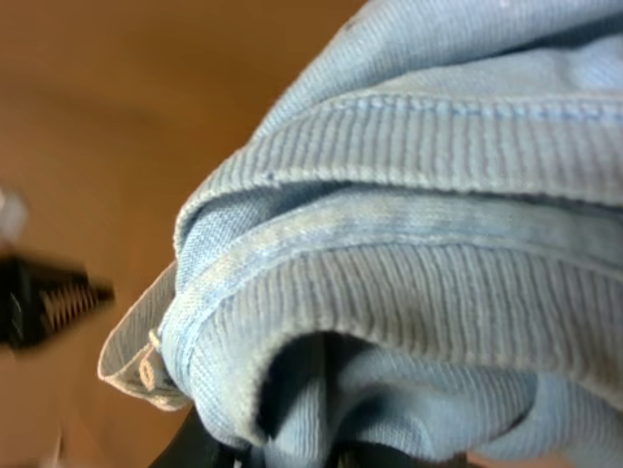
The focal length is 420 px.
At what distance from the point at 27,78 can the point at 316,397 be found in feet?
2.562

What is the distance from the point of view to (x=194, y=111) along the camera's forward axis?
29.08 inches

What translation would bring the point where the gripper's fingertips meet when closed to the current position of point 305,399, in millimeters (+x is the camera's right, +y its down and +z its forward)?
(6, -6, -23)

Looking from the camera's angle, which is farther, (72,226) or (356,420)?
(72,226)

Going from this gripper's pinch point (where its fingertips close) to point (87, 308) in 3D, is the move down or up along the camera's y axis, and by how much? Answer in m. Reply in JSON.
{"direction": "down", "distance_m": 0.030}

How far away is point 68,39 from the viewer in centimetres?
52.0

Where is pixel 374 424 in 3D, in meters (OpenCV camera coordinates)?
(0.012, 0.036, 0.080)

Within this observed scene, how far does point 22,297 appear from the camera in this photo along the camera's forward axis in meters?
0.314

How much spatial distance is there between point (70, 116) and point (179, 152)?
0.211m

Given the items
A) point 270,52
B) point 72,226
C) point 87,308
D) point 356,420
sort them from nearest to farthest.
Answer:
point 356,420
point 87,308
point 270,52
point 72,226

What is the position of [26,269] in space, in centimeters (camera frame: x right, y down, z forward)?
(-22.6, 2.8, 31.7)

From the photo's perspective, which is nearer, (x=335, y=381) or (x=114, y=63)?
(x=335, y=381)

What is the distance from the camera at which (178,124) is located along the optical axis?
76.9 centimetres

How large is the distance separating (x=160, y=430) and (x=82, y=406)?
33.1 centimetres

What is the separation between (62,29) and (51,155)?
32.9 centimetres

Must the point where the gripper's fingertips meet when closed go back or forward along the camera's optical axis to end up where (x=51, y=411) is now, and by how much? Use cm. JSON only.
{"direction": "forward", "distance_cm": 79.3}

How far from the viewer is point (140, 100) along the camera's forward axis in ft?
2.337

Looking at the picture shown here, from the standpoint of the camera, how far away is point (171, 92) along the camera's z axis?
0.675m

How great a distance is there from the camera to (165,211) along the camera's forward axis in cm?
74.3

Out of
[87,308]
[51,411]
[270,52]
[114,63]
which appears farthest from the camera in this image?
[51,411]

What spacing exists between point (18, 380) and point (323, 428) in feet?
3.326

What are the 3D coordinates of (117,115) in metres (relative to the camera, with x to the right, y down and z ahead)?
(-0.361, -0.221, 0.755)

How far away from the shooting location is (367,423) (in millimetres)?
81

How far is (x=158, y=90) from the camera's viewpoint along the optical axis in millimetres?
664

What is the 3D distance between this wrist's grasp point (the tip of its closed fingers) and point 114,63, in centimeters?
62.4

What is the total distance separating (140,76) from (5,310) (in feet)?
1.409
